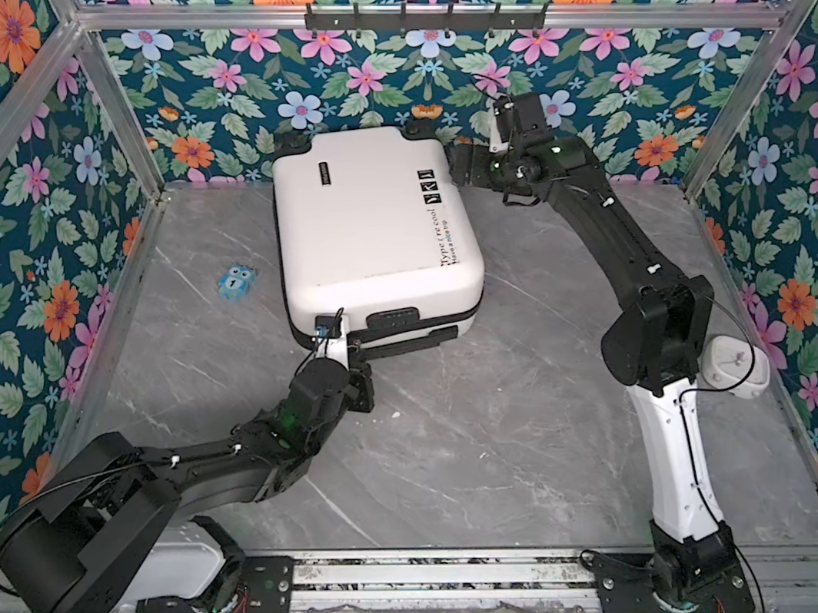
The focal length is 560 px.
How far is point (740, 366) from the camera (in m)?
0.925
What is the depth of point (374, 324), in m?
0.841
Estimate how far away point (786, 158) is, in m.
0.978
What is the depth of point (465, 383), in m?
0.938
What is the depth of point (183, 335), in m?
0.997
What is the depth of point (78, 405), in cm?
96.4
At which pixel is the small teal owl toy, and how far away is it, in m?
(235, 285), 1.044 m
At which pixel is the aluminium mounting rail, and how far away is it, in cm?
(505, 587), 76.1 cm
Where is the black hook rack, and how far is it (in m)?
(403, 20), 0.941 m
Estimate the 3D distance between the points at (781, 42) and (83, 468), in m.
1.164
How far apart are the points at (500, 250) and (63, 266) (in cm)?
78.6
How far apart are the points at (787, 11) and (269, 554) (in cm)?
116.6
